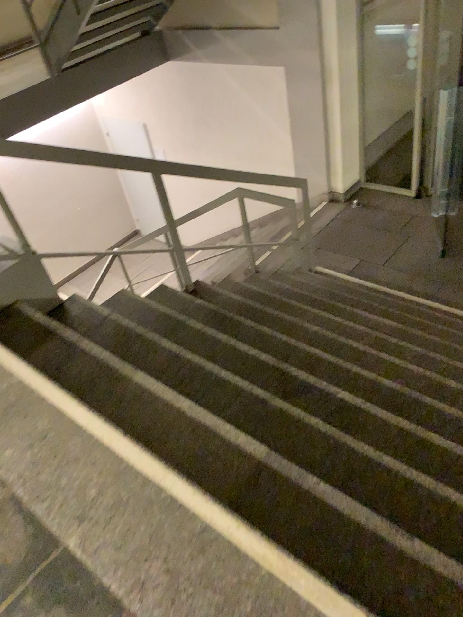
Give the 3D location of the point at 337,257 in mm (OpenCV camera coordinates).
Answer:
(1045, -429, 4984)

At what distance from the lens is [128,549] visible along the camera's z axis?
52.1 inches

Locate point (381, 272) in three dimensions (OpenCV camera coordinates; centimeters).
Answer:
(140, -27, 474)

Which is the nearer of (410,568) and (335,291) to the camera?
(410,568)

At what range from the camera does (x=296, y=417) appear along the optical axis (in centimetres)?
196

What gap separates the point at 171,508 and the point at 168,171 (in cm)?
200

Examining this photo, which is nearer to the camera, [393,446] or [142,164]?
[393,446]

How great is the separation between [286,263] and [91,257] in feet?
6.65

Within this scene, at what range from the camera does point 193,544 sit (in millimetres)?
1305

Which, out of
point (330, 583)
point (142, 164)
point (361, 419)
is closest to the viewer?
point (330, 583)

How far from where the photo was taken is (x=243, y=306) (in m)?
3.19

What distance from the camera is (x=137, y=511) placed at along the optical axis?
4.59ft

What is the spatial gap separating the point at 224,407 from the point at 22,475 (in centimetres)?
77

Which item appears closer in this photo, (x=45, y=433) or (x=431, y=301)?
(x=45, y=433)

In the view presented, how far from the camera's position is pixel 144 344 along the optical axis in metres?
2.41

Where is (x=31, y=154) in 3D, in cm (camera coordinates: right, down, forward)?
(-93, -69, 240)

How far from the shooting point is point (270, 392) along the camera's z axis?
7.03 ft

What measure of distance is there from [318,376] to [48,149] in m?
1.69

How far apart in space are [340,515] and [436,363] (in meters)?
1.53

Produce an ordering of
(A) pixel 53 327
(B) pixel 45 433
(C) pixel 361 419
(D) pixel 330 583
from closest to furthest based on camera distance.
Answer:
(D) pixel 330 583
(B) pixel 45 433
(C) pixel 361 419
(A) pixel 53 327

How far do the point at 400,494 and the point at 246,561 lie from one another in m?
0.64

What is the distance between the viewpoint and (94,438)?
162 cm

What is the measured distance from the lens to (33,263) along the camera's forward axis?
2629mm
